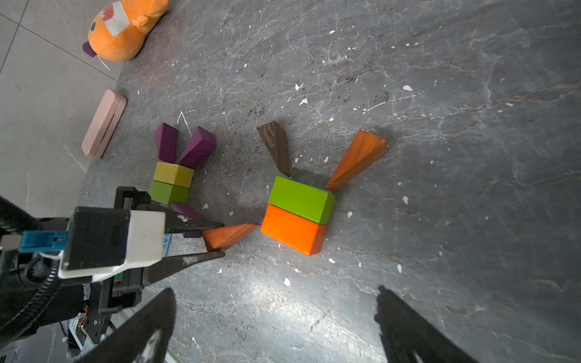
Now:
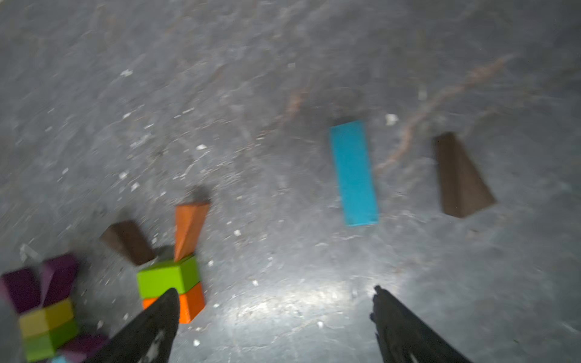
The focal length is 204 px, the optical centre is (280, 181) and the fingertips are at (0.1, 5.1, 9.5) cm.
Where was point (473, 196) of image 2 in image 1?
out of view
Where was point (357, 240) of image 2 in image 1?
out of view
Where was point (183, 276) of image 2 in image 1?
[324, 207]
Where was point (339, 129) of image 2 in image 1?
out of view
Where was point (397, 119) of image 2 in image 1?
out of view
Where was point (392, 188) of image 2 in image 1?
out of view
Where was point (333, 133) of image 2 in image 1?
out of view
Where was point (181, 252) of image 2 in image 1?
[334, 182]
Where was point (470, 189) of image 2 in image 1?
out of view
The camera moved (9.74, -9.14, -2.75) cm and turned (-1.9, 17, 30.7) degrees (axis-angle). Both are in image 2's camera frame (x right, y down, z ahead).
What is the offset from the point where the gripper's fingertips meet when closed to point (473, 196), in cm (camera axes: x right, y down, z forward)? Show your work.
Match in image 1: out of view, so can't triangulate
Depth ≈ 15.7 cm
Right of the camera ≈ 15.0 cm
Down from the camera ≈ 1.0 cm
Offset = (right, down, depth) − fingertips = (15.0, 1.0, 15.7) − (0.1, 5.1, 9.5) = (14.9, -4.1, 6.2) cm
If I closed now, would that point be between the fingertips? no
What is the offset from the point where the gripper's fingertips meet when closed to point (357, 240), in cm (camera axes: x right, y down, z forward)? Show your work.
Match in image 1: out of view, so can't triangulate
Depth ≈ 20.6 cm
Right of the camera ≈ 7.9 cm
Down from the camera ≈ 5.6 cm
Offset = (right, down, depth) − fingertips = (7.9, 5.6, 20.6) − (0.1, 5.1, 9.5) = (7.8, 0.5, 11.1) cm
If I closed now, would that point be between the fingertips? no
